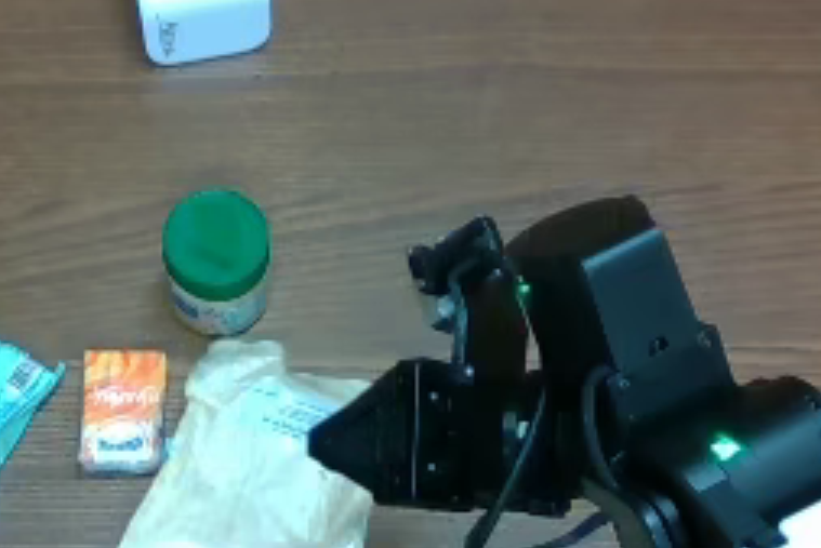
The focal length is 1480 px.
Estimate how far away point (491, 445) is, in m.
0.65
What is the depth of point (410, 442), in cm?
65.0
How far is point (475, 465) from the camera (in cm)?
65.7
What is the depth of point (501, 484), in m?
0.65
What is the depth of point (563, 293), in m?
0.58
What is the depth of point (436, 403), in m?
0.66
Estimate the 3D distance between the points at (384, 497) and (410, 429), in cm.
3.4
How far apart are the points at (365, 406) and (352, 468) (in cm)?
3.2
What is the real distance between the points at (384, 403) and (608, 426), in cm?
12.6
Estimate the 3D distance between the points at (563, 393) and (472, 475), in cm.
5.8
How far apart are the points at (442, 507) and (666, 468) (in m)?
0.14
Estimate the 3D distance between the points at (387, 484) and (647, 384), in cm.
13.3
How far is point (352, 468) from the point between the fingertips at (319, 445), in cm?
3.2
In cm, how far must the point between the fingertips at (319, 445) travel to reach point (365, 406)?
4.5
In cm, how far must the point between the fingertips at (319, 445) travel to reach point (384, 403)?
6.2
